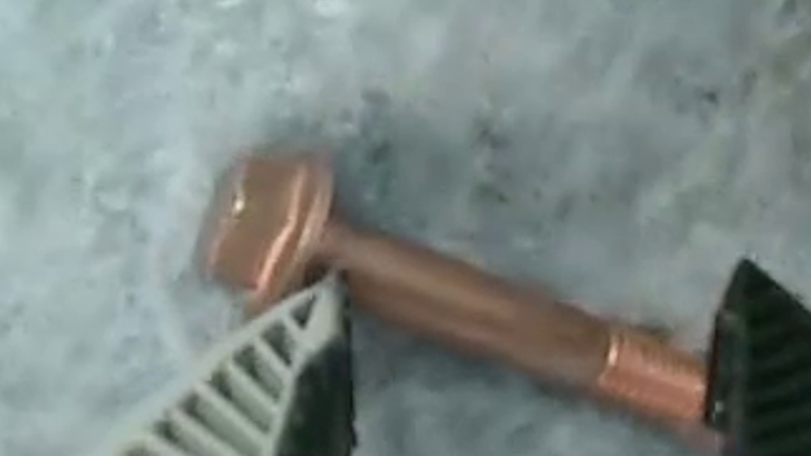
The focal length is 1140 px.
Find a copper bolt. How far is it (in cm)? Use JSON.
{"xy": [275, 230], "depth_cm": 12.6}
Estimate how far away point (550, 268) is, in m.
0.144
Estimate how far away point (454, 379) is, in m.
0.142
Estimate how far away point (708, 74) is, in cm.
14.5
